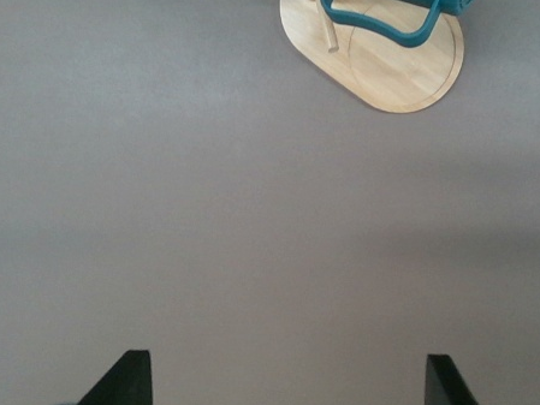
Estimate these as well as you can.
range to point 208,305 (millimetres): 605
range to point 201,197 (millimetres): 579
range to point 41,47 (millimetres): 570
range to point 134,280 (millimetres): 610
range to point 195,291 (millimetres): 603
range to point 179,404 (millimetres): 636
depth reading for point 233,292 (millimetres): 597
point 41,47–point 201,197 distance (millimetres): 252
